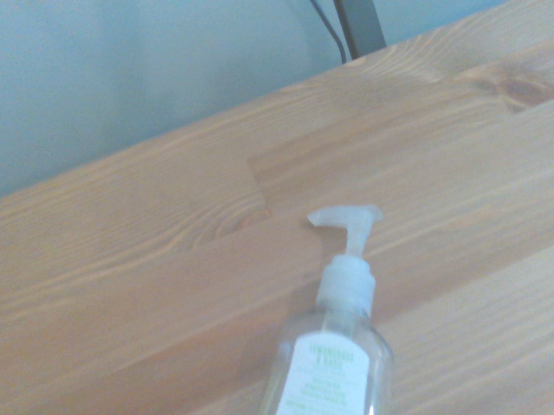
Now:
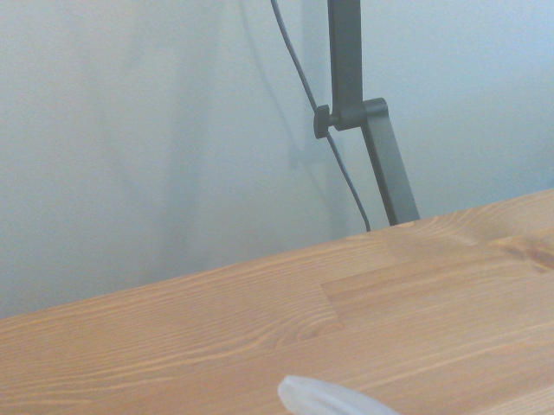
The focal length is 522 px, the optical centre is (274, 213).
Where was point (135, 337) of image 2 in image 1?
[32, 252]
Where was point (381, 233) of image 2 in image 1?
[324, 79]
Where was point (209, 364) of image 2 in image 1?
[118, 276]
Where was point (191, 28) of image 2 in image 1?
out of view
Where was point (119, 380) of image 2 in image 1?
[18, 306]
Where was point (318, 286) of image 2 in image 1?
[243, 164]
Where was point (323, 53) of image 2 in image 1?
out of view
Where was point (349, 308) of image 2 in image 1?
[278, 189]
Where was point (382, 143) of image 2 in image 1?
out of view
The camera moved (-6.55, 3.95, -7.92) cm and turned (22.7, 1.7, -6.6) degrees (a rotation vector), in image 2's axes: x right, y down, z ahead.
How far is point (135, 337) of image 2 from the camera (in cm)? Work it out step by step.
Match in image 1: (32, 252)
Lens distortion: small
Corrected for the turn = (32, 252) rotated by (-22.7, -1.7, 6.6) degrees = (-31, 446)
Shift in x = -31 - 135 = -166 px
Pixels from centre = -31 - 274 = -305 px
Depth = (focal length × move right - pixels from centre × move ahead) / shift = (522 × (-6.55) - (-305) × (-7.92)) / (-166) = (-3419.1 - 2415.6) / (-166) = -5834.7 / (-166) = 35.1 cm
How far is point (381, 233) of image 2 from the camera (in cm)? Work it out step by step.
Match in image 1: (324, 79)
Lens distortion: small
Corrected for the turn = (324, 79) rotated by (-22.7, -1.7, 6.6) degrees = (310, 294)
Shift in x = 310 - 381 = -71 px
Pixels from centre = 310 - 274 = 36 px
Depth = (focal length × move right - pixels from centre × move ahead) / shift = (522 × (-6.55) - 36 × (-7.92)) / (-71) = (-3419.1 - (-285.12)) / (-71) = -3133.98 / (-71) = 44.1 cm
